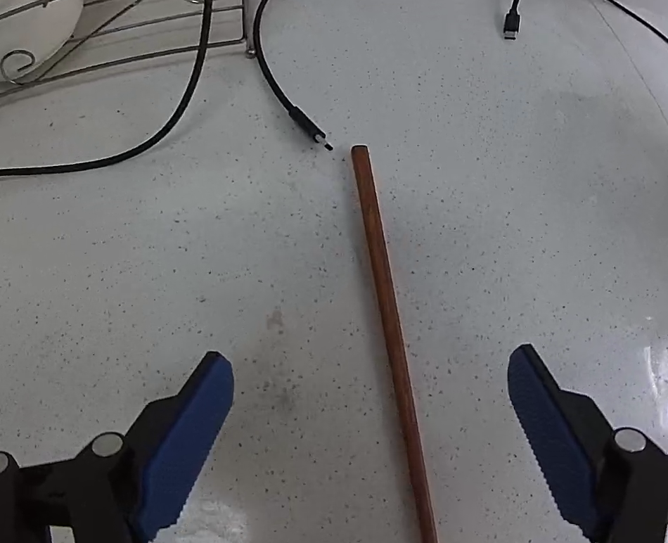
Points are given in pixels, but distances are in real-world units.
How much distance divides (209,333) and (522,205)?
16.1 cm

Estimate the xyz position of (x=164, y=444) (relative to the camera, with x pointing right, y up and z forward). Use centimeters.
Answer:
(-3.1, -3.2, 7.1)

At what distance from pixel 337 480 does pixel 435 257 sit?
0.105 m

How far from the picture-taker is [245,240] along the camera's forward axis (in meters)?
0.185

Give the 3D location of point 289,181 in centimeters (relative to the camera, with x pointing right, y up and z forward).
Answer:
(-2.1, 4.1, 19.6)

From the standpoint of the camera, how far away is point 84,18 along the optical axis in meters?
0.217

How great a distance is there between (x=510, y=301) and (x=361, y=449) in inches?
3.68

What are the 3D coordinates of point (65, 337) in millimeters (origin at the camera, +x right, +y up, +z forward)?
(-120, -31, 165)

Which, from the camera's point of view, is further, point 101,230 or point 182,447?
point 101,230

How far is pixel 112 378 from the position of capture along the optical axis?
0.162 m

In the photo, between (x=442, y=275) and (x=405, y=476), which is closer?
(x=405, y=476)

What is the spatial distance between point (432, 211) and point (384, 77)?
0.085m

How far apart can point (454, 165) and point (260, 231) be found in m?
0.101

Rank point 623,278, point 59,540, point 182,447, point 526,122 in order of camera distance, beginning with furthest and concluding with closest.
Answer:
1. point 526,122
2. point 623,278
3. point 59,540
4. point 182,447

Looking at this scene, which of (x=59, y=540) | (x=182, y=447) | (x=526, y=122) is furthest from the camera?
(x=526, y=122)

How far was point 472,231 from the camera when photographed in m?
0.195

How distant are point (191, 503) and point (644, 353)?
22.7 centimetres

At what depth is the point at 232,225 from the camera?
0.187m

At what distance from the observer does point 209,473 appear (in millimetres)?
155

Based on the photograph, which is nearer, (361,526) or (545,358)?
(361,526)

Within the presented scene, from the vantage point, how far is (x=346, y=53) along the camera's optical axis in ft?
0.737

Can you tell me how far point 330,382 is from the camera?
0.557 ft

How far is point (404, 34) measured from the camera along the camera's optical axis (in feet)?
0.767
